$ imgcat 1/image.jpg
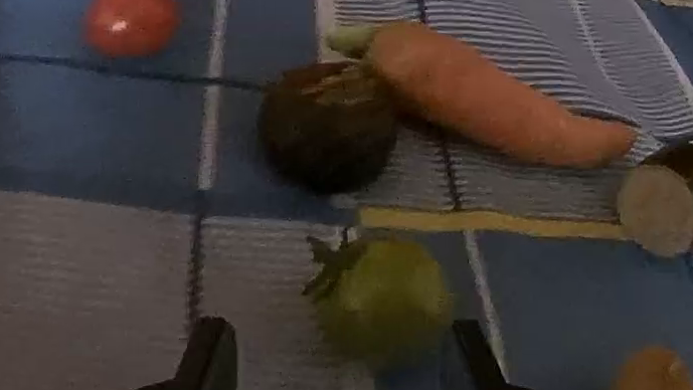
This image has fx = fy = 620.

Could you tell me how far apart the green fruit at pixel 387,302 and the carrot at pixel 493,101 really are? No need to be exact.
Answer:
~3 inches
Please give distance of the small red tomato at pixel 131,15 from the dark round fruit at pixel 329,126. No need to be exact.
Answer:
~3 inches
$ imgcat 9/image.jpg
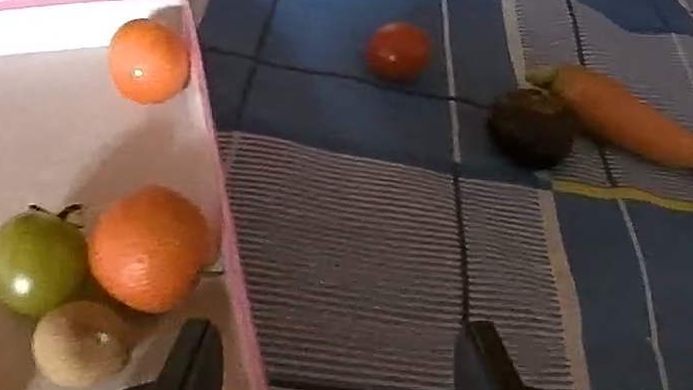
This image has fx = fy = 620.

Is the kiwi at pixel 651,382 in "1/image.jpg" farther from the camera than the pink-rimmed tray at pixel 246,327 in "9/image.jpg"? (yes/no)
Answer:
no
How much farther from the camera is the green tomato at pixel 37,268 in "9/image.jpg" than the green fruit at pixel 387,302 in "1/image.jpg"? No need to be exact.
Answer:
1 inch
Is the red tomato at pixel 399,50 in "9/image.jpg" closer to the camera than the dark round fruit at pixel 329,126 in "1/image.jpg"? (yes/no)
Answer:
no
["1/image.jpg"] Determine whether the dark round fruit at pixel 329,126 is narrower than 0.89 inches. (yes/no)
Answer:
no
